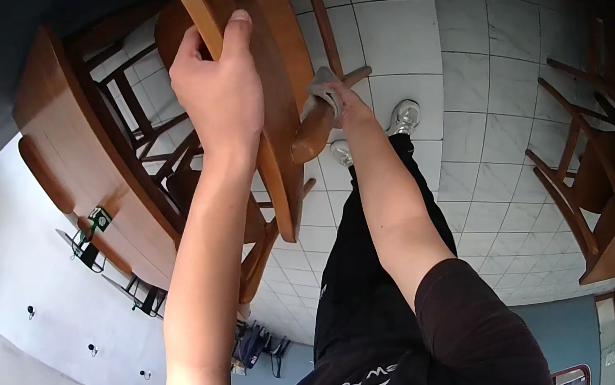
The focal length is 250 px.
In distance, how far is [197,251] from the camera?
19.7 cm

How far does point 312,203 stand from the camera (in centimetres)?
142.5

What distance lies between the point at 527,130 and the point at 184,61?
4.862 feet

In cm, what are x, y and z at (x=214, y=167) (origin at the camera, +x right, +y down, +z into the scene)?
(-7.4, -2.0, 19.3)

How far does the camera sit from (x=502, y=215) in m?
1.28

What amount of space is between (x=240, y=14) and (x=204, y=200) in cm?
16.1

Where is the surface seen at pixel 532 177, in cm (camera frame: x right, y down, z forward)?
(130.4, -10.5, 102.6)

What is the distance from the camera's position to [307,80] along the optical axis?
0.51 meters

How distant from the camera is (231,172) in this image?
0.19 metres

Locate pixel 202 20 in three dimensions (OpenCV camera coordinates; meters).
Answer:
(-0.080, -0.137, 0.153)

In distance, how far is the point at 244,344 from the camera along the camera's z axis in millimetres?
3242

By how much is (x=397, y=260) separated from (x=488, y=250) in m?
1.72

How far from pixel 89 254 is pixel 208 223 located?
243.6 centimetres

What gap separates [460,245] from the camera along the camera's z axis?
61.36 inches

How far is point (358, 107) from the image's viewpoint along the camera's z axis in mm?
444

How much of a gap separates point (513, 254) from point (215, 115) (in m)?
2.17

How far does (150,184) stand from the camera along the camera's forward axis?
1.813 ft
